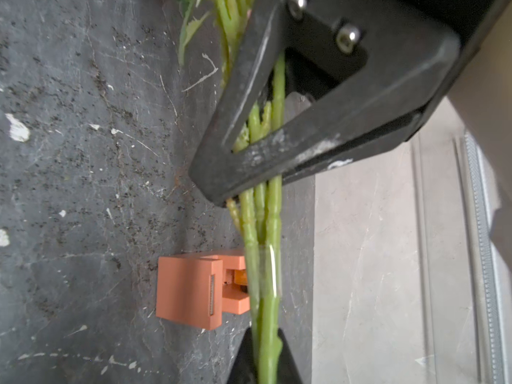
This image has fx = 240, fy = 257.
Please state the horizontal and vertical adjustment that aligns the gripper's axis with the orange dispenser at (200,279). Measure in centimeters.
left: 4.9 centimeters, down: 3.4 centimeters
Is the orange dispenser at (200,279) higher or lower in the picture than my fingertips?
higher
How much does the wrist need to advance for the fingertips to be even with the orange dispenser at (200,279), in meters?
around 0.065 meters
